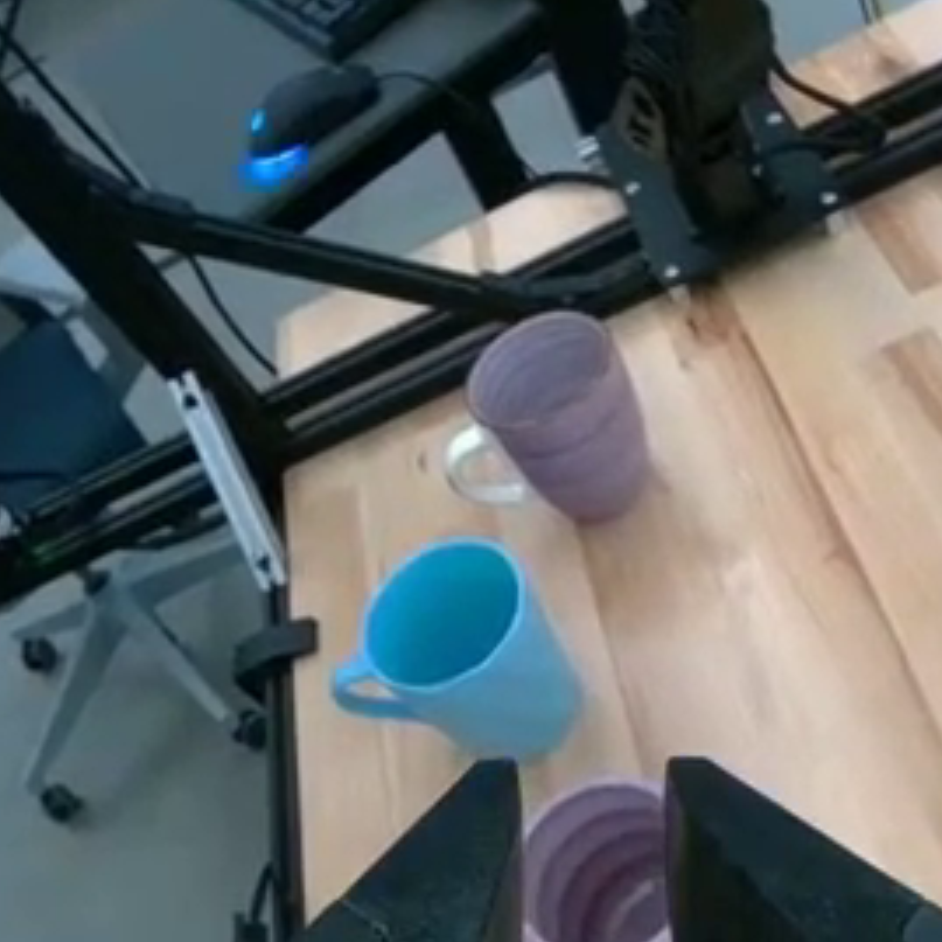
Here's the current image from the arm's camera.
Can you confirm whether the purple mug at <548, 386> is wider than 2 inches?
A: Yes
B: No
A
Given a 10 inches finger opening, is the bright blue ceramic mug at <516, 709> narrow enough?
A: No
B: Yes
B
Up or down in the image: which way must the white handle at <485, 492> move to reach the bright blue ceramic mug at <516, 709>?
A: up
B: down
B
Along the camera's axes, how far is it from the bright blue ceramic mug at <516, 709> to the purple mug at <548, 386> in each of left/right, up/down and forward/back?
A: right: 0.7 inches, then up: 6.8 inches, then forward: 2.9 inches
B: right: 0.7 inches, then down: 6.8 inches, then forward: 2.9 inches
A
